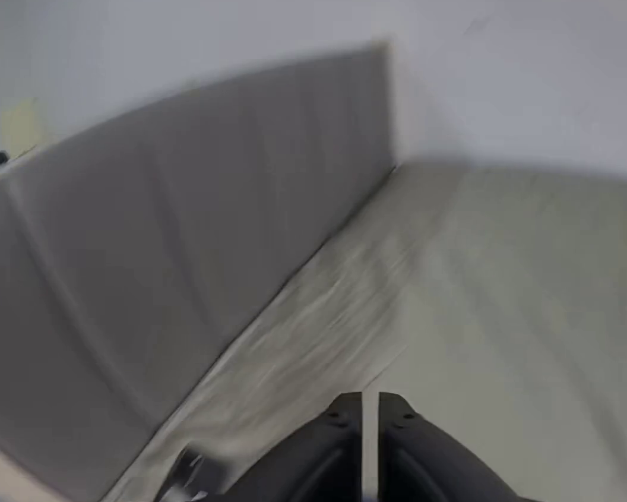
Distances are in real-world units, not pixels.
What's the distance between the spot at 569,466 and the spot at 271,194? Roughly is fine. I'd say 55 cm.
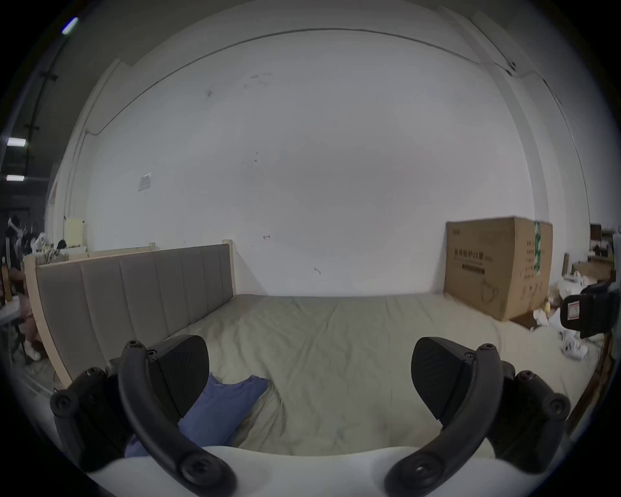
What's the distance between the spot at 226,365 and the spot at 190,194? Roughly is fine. I'd say 130 cm.
